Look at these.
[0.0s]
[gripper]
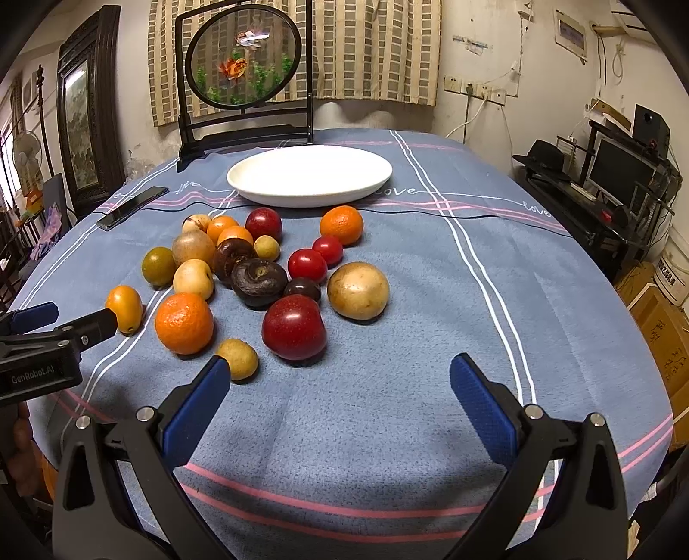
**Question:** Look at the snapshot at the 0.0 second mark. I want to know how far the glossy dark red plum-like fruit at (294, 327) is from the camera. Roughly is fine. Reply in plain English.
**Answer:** Estimated at 0.15 meters.

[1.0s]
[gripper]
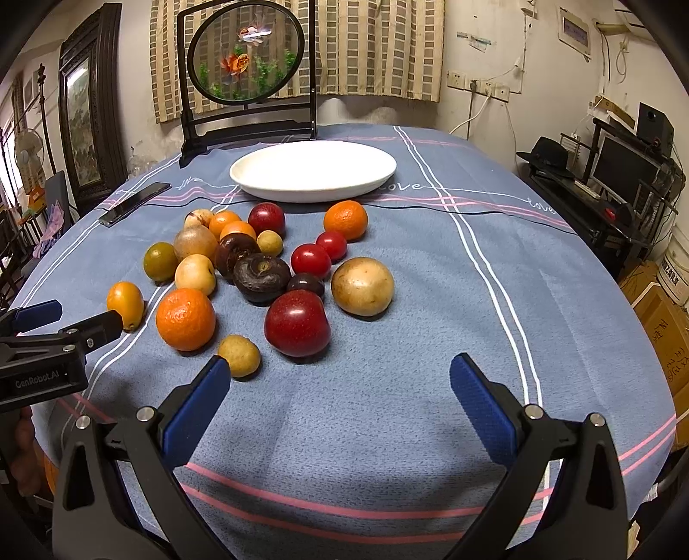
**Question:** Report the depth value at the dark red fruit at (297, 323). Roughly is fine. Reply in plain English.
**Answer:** Looks like 0.15 meters.

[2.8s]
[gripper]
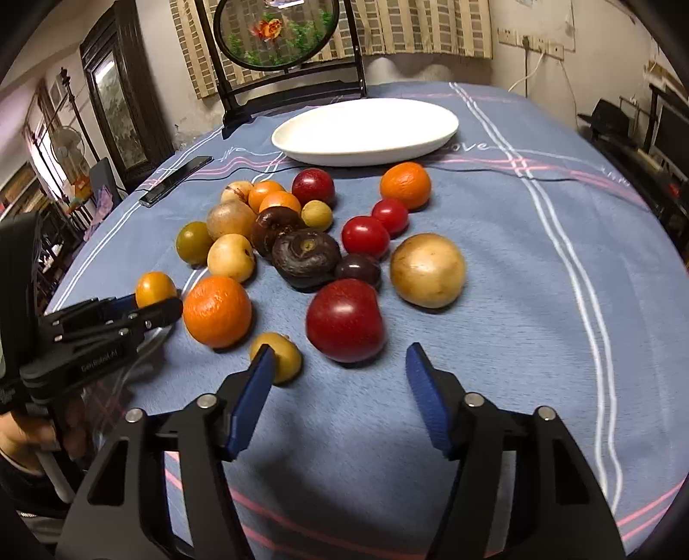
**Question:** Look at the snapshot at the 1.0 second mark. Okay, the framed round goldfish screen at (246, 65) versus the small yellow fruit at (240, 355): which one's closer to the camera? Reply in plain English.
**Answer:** Pretty sure it's the small yellow fruit.

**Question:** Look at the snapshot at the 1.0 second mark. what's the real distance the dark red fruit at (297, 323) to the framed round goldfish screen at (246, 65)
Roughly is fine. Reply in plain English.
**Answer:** About 0.65 meters.

